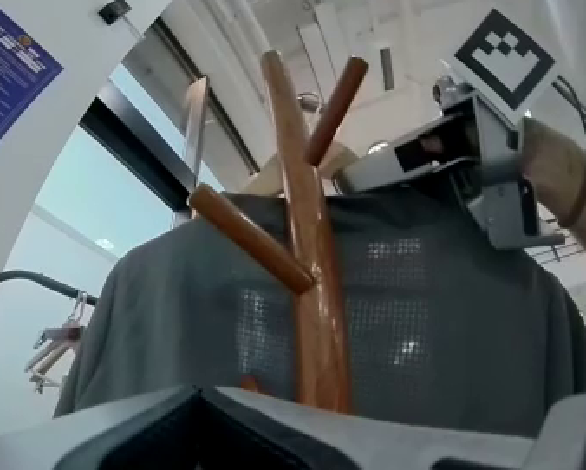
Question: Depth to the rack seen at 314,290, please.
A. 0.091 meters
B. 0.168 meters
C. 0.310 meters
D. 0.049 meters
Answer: B

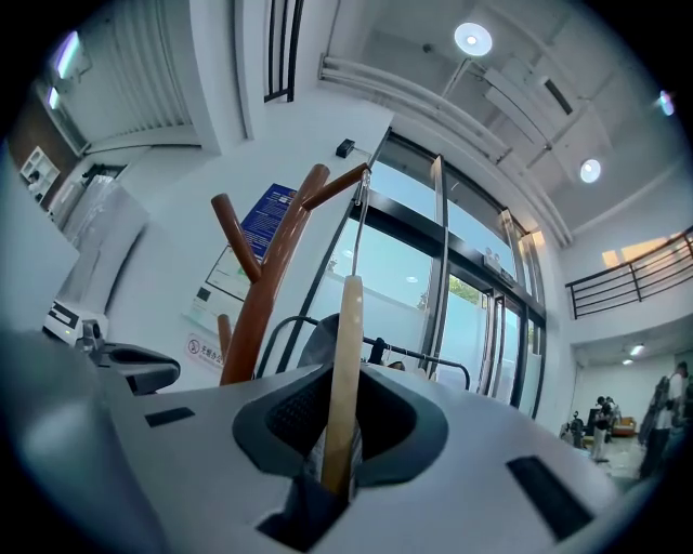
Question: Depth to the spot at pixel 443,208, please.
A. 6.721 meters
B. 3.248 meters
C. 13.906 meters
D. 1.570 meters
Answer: D

